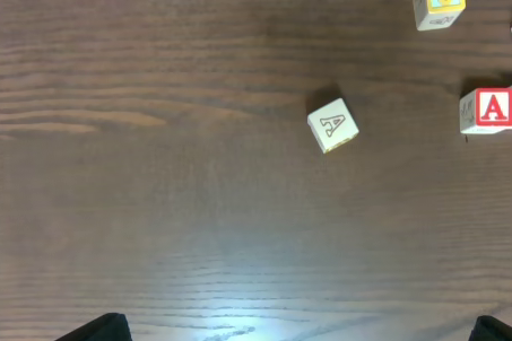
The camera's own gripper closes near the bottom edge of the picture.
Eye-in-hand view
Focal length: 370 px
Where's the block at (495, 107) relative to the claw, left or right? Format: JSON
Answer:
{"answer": "right"}
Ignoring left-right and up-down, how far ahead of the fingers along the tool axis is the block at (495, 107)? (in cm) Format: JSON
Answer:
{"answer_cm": 21.6}
